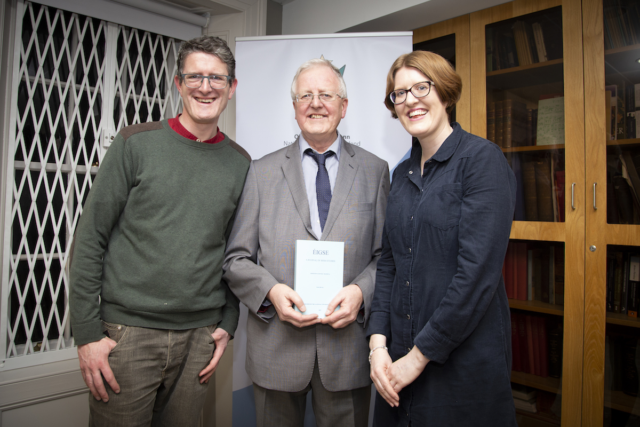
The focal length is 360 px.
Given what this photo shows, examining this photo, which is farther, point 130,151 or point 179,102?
point 179,102

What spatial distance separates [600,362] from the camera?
1737 mm

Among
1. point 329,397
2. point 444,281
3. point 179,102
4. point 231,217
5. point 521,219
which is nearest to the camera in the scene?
point 444,281

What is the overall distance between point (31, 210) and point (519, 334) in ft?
9.11

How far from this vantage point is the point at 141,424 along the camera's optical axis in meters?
1.34

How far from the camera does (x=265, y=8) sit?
254 cm

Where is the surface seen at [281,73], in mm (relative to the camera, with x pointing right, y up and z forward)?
(-231, 835, 2164)

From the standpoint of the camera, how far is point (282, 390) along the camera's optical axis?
129 centimetres

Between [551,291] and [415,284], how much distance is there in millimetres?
1273

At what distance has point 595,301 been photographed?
176cm

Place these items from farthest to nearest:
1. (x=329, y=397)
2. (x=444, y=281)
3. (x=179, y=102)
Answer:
(x=179, y=102) → (x=329, y=397) → (x=444, y=281)

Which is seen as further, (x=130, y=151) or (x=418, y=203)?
(x=130, y=151)

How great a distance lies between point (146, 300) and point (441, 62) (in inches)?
50.8

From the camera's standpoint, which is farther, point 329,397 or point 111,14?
point 111,14

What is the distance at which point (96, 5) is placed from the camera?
81.2 inches

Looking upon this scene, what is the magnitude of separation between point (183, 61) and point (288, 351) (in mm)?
1214

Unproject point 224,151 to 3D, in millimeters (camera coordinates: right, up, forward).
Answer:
(-411, 267, 1556)

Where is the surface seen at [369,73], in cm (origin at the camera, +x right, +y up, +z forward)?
(28, 80, 208)

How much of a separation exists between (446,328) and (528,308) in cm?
136

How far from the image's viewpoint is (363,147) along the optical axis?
6.74 ft

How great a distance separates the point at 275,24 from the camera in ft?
9.11

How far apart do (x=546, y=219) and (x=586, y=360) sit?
709mm

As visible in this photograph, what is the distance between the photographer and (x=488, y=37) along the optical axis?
211 cm
